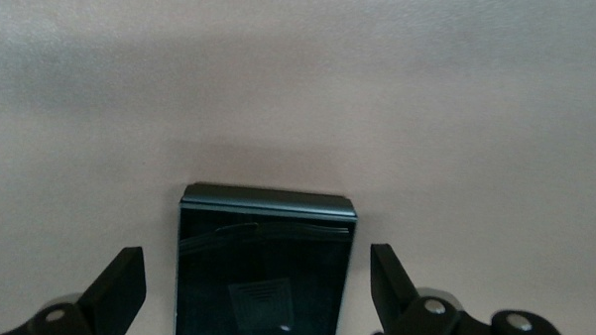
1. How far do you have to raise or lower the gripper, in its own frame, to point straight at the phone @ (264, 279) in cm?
1.0 down
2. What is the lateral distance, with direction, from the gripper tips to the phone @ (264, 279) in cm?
0.3 right
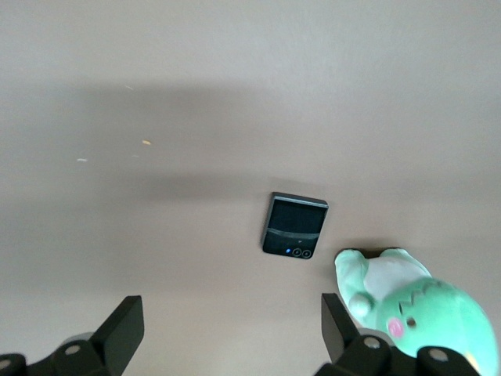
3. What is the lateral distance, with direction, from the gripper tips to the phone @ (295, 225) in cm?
6.9 right
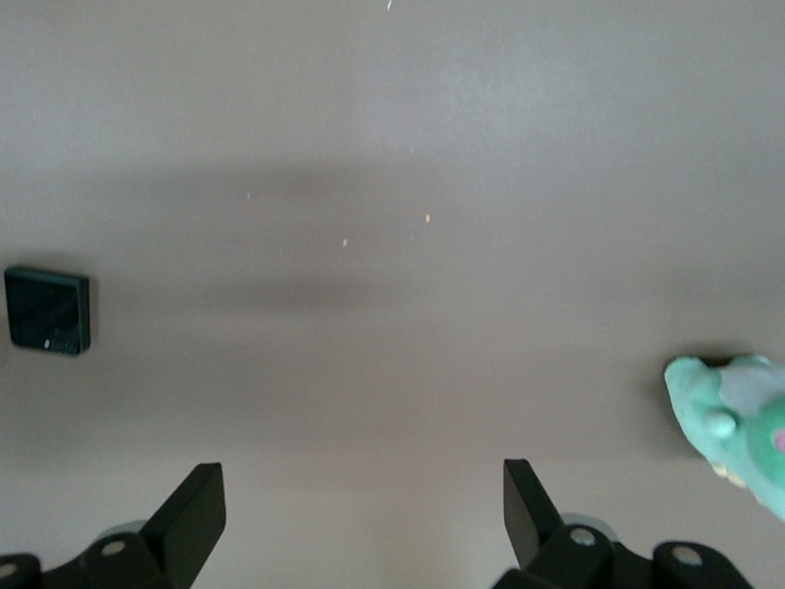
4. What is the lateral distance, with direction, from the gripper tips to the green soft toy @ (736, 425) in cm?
30.3 right
